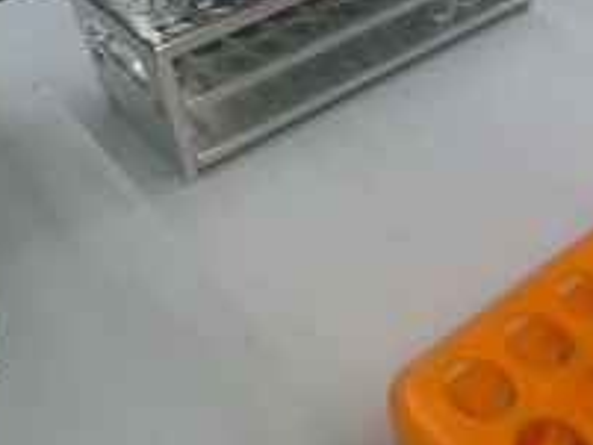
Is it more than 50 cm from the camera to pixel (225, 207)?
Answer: no
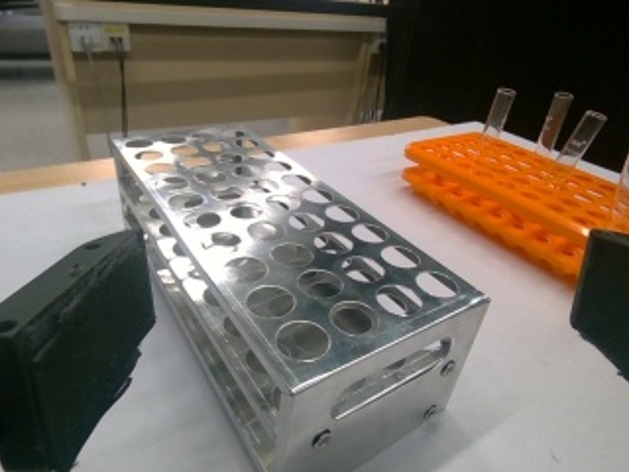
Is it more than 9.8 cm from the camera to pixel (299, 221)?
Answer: yes
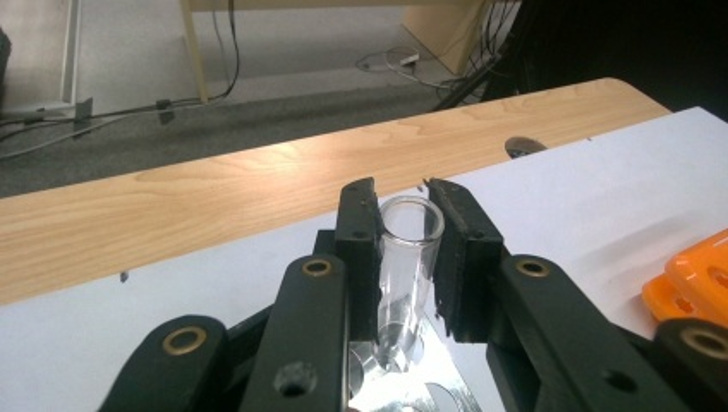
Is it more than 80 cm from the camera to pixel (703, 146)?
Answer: no
